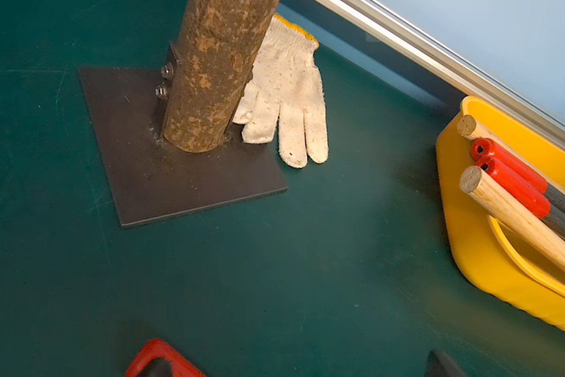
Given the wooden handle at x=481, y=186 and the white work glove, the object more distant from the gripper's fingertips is the white work glove.
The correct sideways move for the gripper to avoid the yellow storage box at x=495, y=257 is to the left.
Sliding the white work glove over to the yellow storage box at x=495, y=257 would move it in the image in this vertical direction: down.
